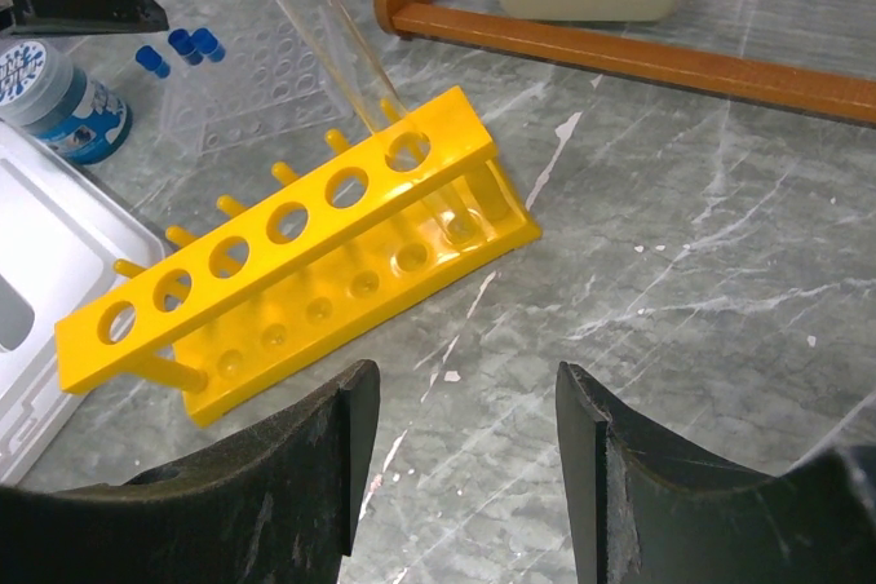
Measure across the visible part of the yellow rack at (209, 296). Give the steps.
Physical span ≈ 22.6 cm
Edge pixels: (70, 391), (496, 149)
Span in the image = √((496 − 70)² + (391 − 149)²) = 490 px
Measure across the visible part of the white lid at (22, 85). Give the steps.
Physical span ≈ 6.2 cm
Edge pixels: (1, 118), (49, 46)
Span in the image = √((49 − 1)² + (118 − 46)²) = 87 px
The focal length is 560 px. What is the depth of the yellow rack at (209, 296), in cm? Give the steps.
Depth = focal length × physical span ÷ span in the image = 560 × 22.6 ÷ 490 = 25.8 cm
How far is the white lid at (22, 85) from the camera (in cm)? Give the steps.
Depth = focal length × physical span ÷ span in the image = 560 × 6.2 ÷ 87 = 39.9 cm
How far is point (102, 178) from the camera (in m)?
0.44
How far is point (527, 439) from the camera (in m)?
0.28
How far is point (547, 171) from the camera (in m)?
0.33
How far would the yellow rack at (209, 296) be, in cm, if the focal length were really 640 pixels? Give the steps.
Depth = focal length × physical span ÷ span in the image = 640 × 22.6 ÷ 490 = 29.5 cm
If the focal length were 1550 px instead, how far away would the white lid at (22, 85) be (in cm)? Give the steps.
Depth = focal length × physical span ÷ span in the image = 1550 × 6.2 ÷ 87 = 110.5 cm
